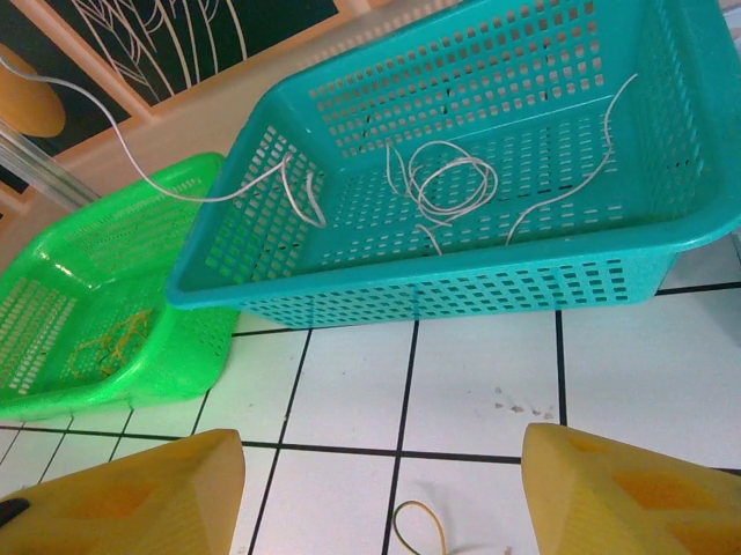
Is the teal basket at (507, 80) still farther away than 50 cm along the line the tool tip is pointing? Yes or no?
no
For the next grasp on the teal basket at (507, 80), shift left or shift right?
Right!
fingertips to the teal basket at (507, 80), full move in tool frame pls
Right: 11.1 cm; up: 5.4 cm; forward: 34.7 cm
